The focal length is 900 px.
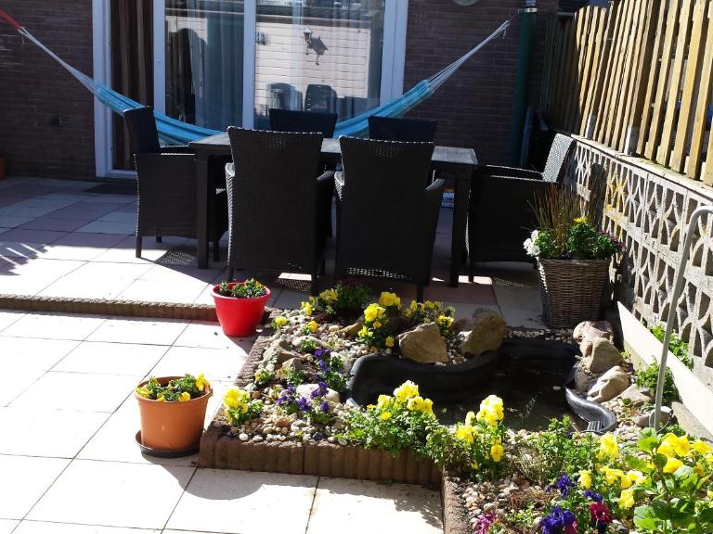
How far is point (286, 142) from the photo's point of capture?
15.7ft

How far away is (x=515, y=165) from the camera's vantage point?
26.4ft

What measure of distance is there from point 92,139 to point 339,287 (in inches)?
210

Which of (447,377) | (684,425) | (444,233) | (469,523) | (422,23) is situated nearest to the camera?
(469,523)

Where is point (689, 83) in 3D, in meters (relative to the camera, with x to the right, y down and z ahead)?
(1.47, -0.81, 3.94)

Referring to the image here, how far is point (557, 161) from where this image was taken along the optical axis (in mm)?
5510

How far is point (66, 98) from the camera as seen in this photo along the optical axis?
28.7 ft

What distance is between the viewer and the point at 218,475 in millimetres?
2920

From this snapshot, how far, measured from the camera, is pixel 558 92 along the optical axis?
7144 millimetres

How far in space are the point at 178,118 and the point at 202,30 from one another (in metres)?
0.90

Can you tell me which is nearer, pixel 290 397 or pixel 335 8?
pixel 290 397

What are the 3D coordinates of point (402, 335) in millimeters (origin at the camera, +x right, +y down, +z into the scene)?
(197, 292, 3860)

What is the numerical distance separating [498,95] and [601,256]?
14.0 feet

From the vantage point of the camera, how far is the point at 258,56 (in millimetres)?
8795

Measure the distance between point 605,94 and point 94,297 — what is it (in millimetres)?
3198

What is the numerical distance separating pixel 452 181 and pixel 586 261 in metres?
4.21

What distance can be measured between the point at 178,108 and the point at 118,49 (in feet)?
2.59

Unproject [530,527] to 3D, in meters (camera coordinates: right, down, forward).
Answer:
(0.46, 0.68, 2.36)

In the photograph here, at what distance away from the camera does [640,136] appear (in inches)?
182

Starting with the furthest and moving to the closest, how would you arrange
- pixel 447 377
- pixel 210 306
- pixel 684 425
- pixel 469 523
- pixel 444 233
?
pixel 444 233 → pixel 210 306 → pixel 447 377 → pixel 684 425 → pixel 469 523

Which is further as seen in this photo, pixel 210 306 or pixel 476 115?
pixel 476 115

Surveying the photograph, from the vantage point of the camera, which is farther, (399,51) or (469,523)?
(399,51)

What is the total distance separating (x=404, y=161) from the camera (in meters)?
4.68
